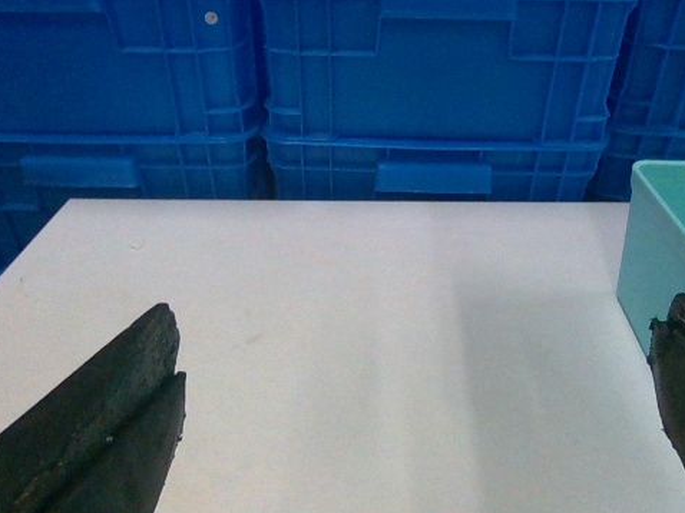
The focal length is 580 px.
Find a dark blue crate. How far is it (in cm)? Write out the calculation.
Position in the image: (483, 37)
Opposite edges: (266, 22), (622, 28)
Size in pixels = sqrt((622 - 266)^2 + (28 - 22)^2) = 356 px
Real size: about 29.2 cm
Depth = focal length * real size / size in pixels = 580 * 29.2 / 356 = 47.6 cm
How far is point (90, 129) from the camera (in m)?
0.516
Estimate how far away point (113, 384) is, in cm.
7.8
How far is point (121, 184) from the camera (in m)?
0.530
